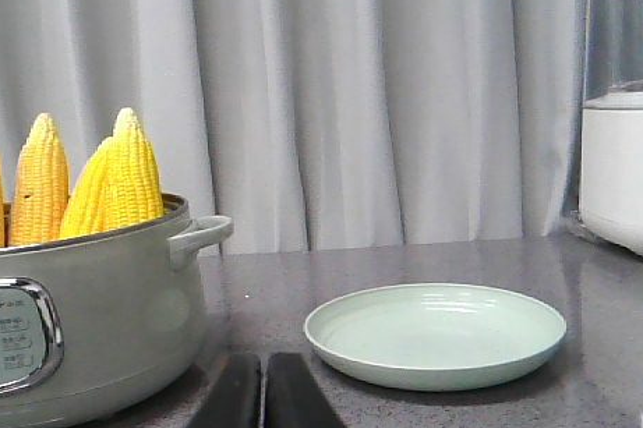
In this image, is the pot less than 710 mm from the tips of the fingers? Format: JSON Answer: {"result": true}
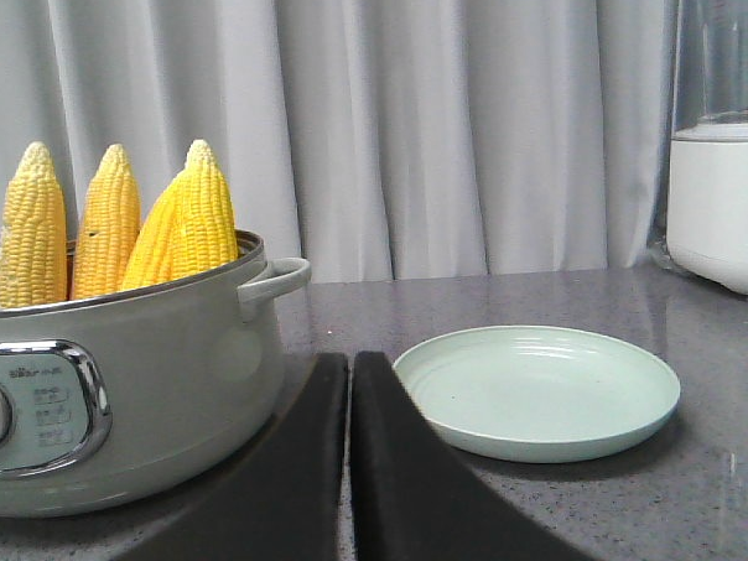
In this image, is the pot less than 100 mm from the tips of the fingers? Format: JSON Answer: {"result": false}
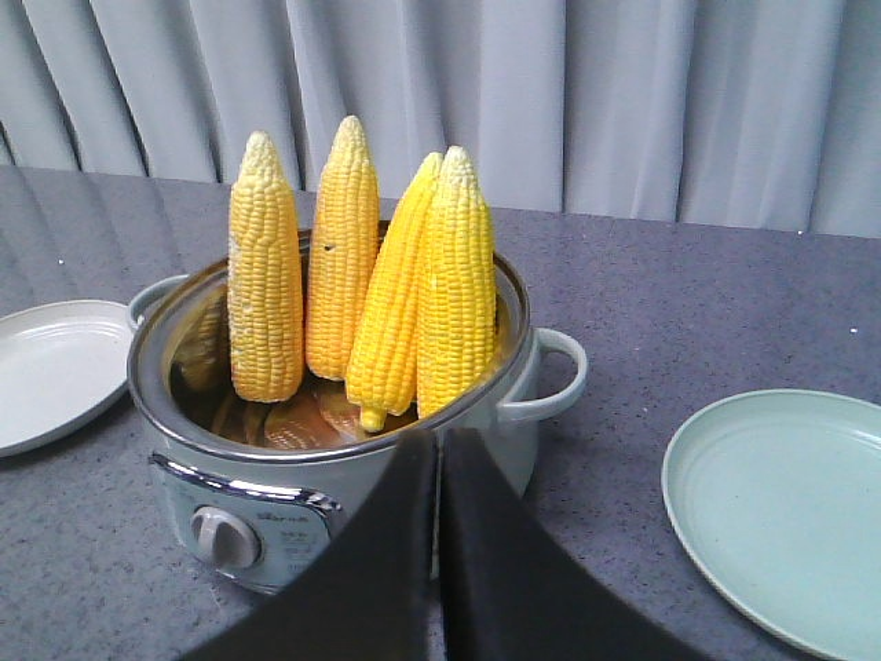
In this image, is the pot less than 110 mm from the tips of the fingers? Format: JSON Answer: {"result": false}
